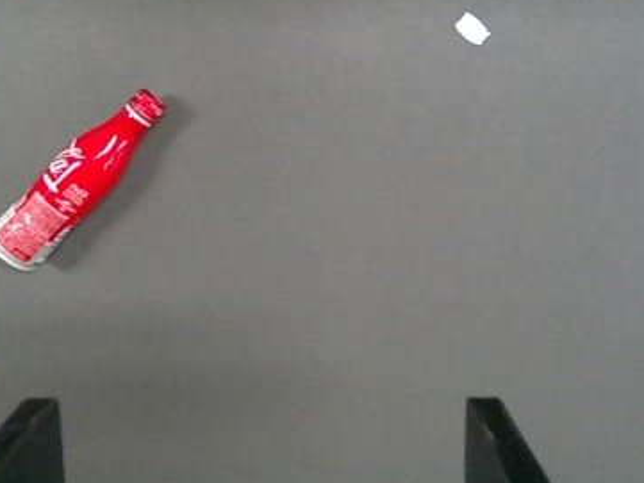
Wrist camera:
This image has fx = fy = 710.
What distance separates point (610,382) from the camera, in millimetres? 638 millimetres.
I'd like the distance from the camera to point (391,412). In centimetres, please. 64 centimetres.
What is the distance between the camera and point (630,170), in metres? 0.59 metres.
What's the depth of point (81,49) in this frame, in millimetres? 557 millimetres.
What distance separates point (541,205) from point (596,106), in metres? 0.09 metres.
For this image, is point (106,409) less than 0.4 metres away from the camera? No.
